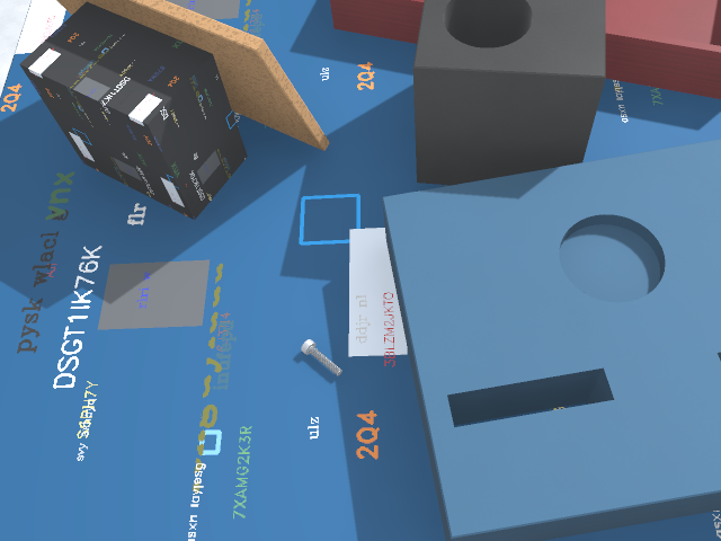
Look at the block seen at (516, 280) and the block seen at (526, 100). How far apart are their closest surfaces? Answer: 0.007 m
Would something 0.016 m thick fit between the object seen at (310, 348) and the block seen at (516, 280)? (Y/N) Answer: Y
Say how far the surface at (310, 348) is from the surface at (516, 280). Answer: 0.083 m
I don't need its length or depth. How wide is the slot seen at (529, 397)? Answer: 0.011 m
